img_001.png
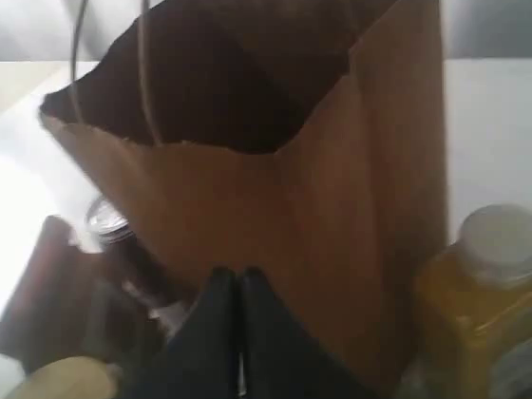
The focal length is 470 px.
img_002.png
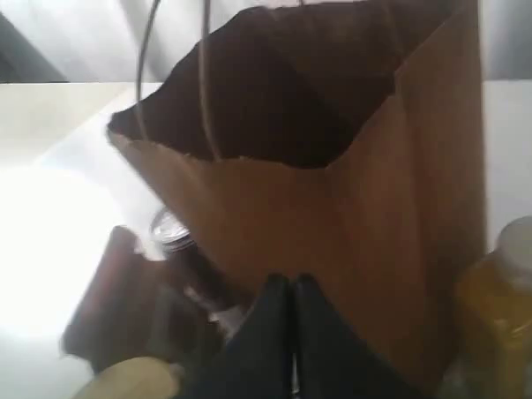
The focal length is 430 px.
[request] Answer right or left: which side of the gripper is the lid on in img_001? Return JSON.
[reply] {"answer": "right"}
